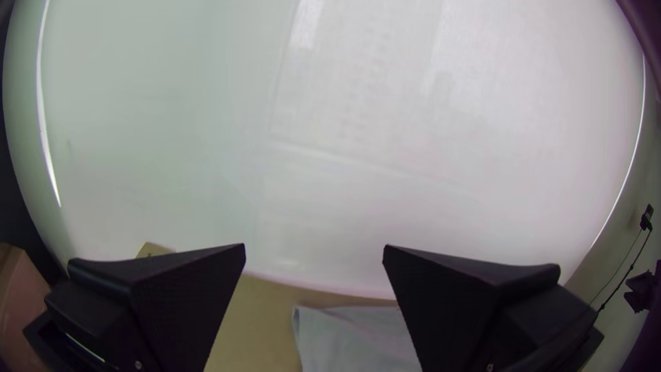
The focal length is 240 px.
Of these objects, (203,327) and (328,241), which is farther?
(328,241)

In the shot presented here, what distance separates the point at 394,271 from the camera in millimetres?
93

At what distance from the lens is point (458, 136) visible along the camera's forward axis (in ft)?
0.885

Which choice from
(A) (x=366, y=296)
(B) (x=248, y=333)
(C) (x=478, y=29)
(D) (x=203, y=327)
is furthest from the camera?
(A) (x=366, y=296)

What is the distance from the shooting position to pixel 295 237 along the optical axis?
0.356 metres

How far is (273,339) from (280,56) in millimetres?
367

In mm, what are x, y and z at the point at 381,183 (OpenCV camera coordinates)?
(87, -7, 308)

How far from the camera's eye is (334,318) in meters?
0.341

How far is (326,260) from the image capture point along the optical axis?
377 millimetres

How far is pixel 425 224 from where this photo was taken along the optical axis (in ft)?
1.121

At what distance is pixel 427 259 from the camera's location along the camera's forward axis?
7.0cm

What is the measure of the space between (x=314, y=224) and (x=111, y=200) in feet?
1.313

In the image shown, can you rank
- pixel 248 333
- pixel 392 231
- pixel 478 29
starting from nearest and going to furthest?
1. pixel 478 29
2. pixel 248 333
3. pixel 392 231

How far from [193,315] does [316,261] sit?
13.02 inches

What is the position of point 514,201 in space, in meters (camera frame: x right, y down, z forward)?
(0.360, 0.023, 0.318)

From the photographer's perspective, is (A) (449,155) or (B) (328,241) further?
(B) (328,241)

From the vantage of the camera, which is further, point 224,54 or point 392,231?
point 392,231

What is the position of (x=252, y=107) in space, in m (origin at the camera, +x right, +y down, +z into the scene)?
(-0.074, -0.095, 0.261)

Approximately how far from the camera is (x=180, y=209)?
0.338 meters

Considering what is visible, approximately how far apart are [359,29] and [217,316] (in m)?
0.273

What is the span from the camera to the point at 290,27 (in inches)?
8.37

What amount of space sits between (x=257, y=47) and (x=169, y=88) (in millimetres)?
126

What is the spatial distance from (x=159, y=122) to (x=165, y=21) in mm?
140
